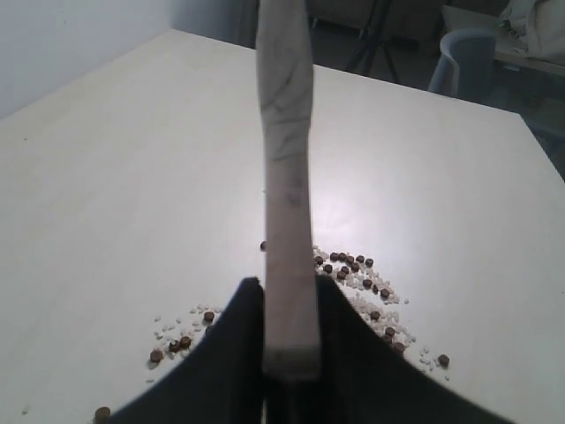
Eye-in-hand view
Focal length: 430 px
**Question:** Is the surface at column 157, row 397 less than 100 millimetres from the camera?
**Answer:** yes

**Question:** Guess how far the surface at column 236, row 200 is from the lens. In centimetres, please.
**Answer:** About 43.4 centimetres from the camera.

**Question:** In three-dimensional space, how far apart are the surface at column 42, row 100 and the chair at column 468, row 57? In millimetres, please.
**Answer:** It comes to 936 millimetres.

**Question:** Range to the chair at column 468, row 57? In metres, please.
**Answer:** It's about 1.059 metres away.

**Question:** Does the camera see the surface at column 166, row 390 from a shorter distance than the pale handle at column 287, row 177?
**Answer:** yes

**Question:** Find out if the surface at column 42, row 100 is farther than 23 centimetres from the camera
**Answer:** yes

